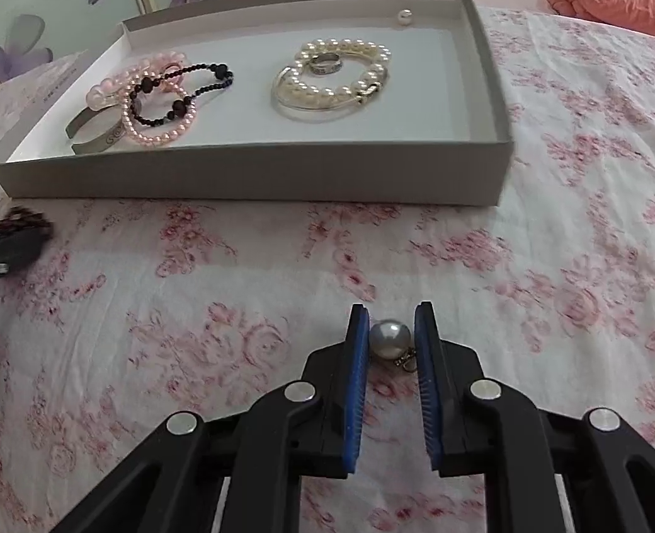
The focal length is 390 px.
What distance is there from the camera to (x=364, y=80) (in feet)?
0.654

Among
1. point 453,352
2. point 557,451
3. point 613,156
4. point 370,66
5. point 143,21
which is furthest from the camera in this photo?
point 143,21

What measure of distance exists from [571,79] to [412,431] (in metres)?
0.234

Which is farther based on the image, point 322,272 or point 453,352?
point 322,272

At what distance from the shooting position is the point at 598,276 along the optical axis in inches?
4.91

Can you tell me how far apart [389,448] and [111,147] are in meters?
0.234

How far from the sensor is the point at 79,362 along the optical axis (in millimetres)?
141

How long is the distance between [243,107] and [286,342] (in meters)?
0.150

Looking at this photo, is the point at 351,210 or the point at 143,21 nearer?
the point at 351,210

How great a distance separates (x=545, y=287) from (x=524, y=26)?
0.248 m

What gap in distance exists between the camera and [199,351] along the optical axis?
0.138 meters

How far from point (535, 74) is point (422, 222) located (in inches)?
5.90

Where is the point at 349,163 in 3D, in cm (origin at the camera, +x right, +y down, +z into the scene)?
(0.8, -3.8, 14.0)

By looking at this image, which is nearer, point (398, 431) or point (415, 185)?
point (398, 431)

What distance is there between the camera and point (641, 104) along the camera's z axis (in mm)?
175

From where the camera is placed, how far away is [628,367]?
0.103 metres

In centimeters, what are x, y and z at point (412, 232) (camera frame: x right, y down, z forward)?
(3.3, -1.3, 15.1)

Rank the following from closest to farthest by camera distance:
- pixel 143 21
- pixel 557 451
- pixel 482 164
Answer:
pixel 557 451 < pixel 482 164 < pixel 143 21

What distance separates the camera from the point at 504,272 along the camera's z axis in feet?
0.440

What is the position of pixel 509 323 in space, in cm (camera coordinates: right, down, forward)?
(6.2, 2.1, 12.3)

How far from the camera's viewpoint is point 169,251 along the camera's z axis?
16.6 cm

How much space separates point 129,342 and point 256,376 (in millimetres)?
59

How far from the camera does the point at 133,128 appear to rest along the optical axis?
21.3 cm
